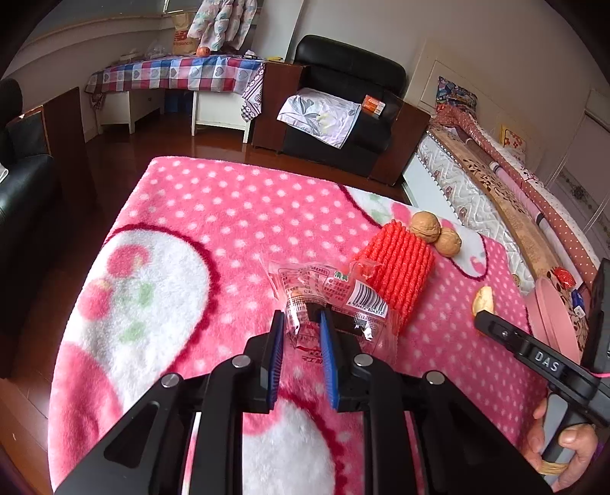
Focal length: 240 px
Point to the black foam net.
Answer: No black foam net in view
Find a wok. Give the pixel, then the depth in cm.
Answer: Not in frame
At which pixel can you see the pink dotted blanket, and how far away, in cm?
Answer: (x=212, y=229), 18 cm
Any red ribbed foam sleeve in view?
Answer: Yes
